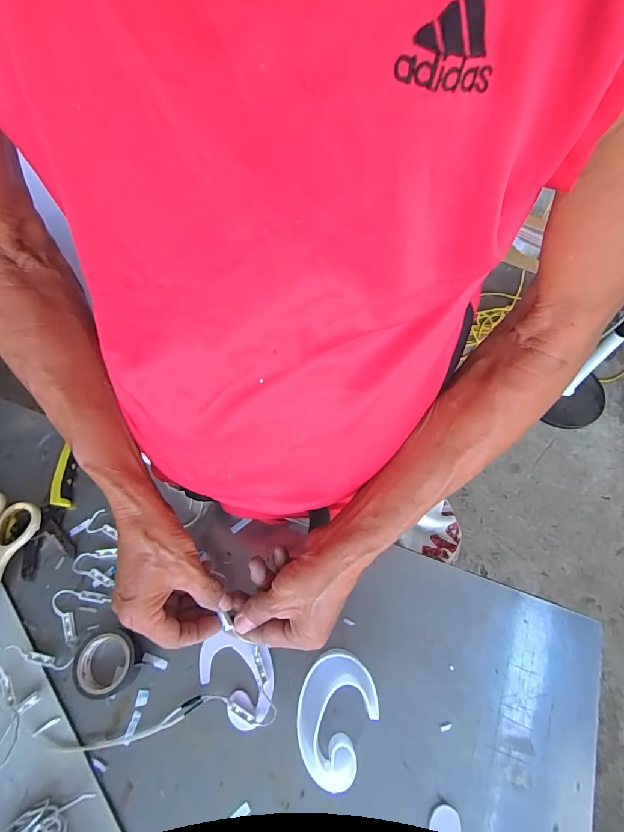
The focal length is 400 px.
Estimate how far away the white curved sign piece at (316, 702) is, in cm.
34.7
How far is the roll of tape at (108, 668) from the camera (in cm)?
37.6
